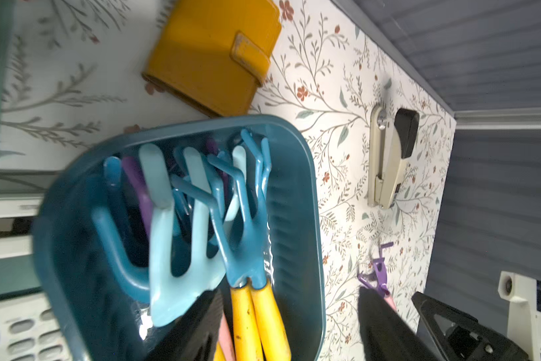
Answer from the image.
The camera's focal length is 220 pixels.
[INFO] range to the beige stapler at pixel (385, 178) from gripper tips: 29.4 cm
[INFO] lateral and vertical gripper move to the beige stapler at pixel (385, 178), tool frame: Right 15.2 cm, down 7.2 cm
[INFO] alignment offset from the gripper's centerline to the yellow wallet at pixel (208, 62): Left 5.7 cm, up 8.3 cm
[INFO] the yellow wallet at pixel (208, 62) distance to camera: 16.5 cm
